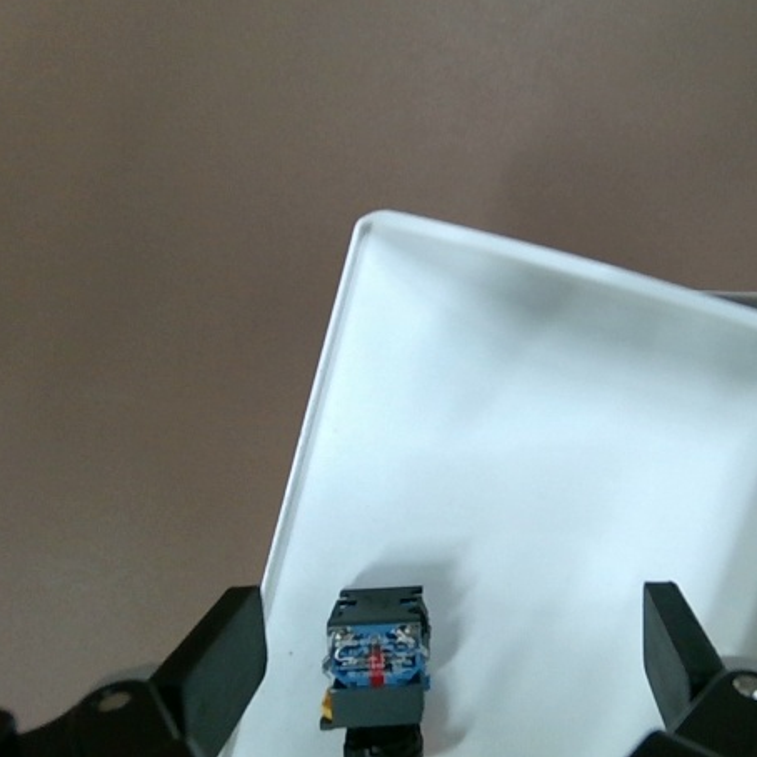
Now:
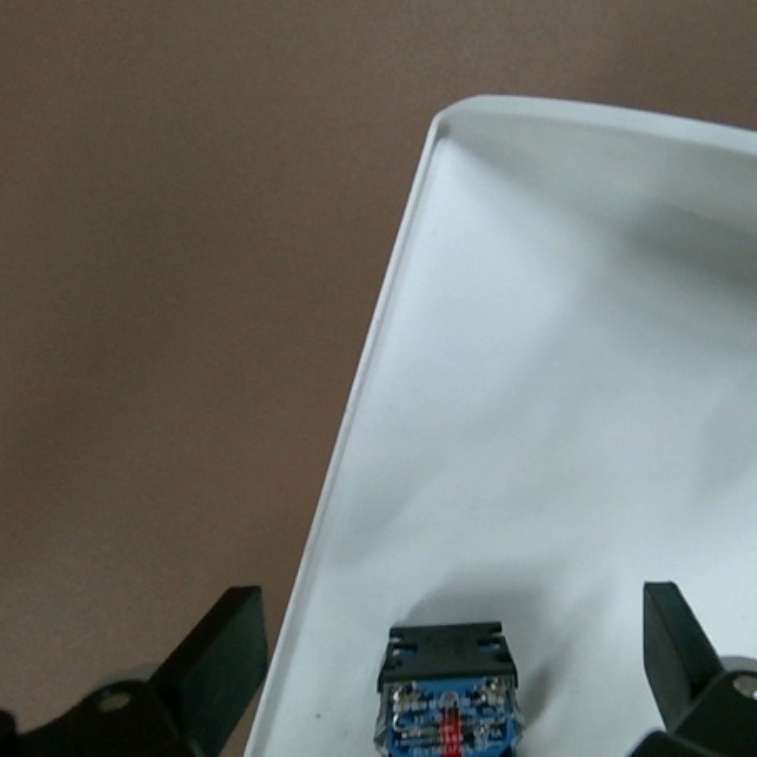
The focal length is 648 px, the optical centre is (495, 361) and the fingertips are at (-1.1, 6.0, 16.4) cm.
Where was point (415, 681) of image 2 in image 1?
[350, 626]
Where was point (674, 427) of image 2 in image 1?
[553, 445]
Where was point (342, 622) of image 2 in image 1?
[307, 585]
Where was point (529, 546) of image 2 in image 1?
[442, 529]
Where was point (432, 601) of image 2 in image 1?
[372, 569]
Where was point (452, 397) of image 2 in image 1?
[382, 422]
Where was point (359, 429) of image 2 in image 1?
[312, 445]
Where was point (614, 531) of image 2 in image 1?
[506, 519]
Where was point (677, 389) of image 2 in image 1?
[556, 417]
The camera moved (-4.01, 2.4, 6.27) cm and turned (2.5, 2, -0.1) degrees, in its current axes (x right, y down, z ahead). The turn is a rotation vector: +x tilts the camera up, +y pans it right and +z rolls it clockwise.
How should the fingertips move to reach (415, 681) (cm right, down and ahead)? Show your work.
Same point in image 1: (350, 626)
Lens distortion: small
With the camera's turn undone = (350, 626) rotated by (-2.5, -2, 0.1) degrees = (323, 662)
Shift in x = 323 − 415 = -92 px
Pixels from centre = 323 − 495 = -172 px
Depth = (focal length × move right − pixels from centre × move ahead) / shift = (648 × (-4.01) − (-172) × 6.27) / (-92) = (-2598.48 − (-1078.44)) / (-92) = -1520.04 / (-92) = 16.5 cm
Right of the camera = (x − centre x) × depth / focal length = (415 − 495) × 16.5 / 648 = -2.0 cm
Down from the camera = (y − centre y) × depth / focal length = (681 − 361) × 16.5 / 648 = 8.1 cm
From the fingertips = (right, down, depth) − fingertips = (-2.0, 8.1, 16.5) − (-1.1, 6.0, 16.4) = (-0.9, 2.1, 0.1) cm
Between the fingers? no
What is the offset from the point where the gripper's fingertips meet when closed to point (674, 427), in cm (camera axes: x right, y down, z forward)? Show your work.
Same point in image 1: (553, 445)
Lens distortion: small
With the camera's turn undone = (553, 445) rotated by (-2.5, -2, 0.1) degrees = (530, 474)
Shift in x = 530 − 674 = -144 px
Pixels from centre = 530 − 495 = 35 px
Depth = (focal length × move right − pixels from centre × move ahead) / shift = (648 × (-4.01) − 35 × 6.27) / (-144) = (-2598.48 − 219.45) / (-144) = -2817.93 / (-144) = 19.6 cm
Right of the camera = (x − centre x) × depth / focal length = (674 − 495) × 19.6 / 648 = 5.4 cm
Down from the camera = (y − centre y) × depth / focal length = (427 − 361) × 19.6 / 648 = 2.0 cm
From the fingertips = (right, down, depth) − fingertips = (5.4, 2.0, 19.6) − (-1.1, 6.0, 16.4) = (6.5, -4.0, 3.2) cm
Between the fingers? no
